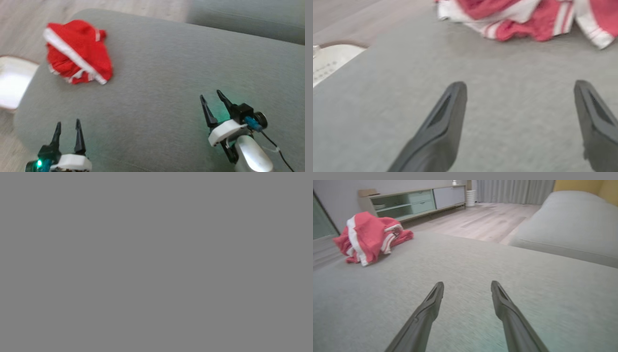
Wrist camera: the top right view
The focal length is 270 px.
distance camera to point column 401, row 125	0.21 m
distance from point column 577, row 46 to point column 551, row 115	0.08 m
point column 359, row 94 observed depth	0.25 m
line length point column 540, row 46 to point column 359, row 94	0.16 m
camera range to point column 540, row 46	0.24 m
point column 379, row 167 ↔ point column 343, row 92 distance	0.09 m
